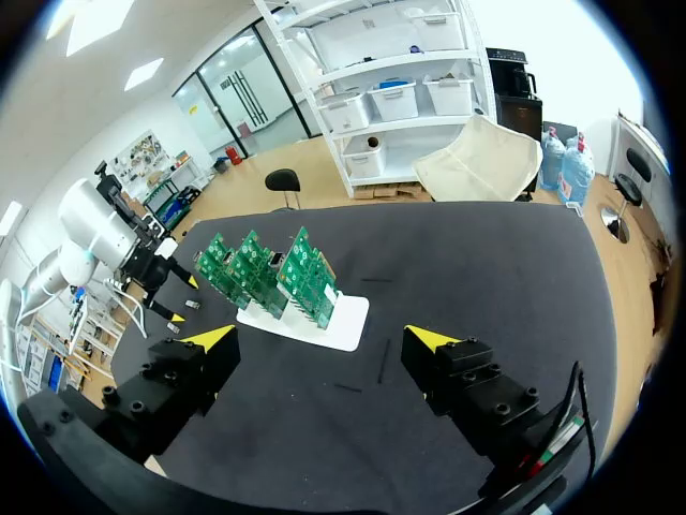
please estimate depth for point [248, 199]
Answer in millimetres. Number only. 2604
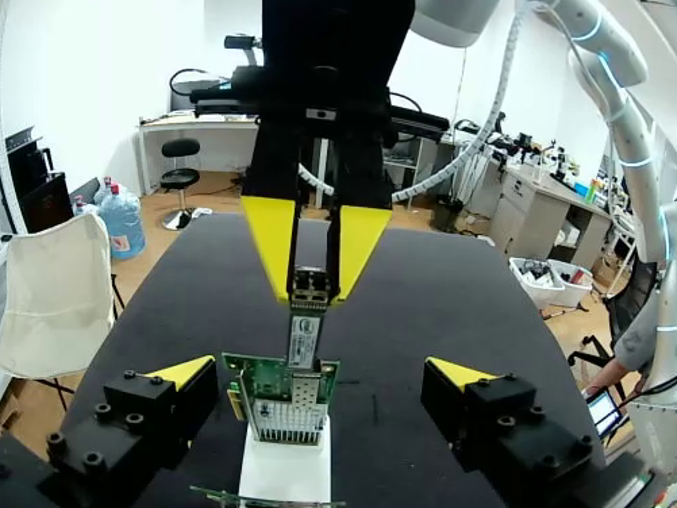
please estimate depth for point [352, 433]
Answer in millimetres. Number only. 243
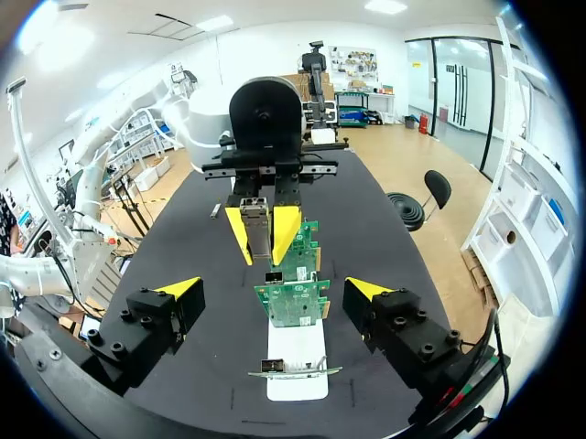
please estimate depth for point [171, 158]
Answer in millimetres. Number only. 3555
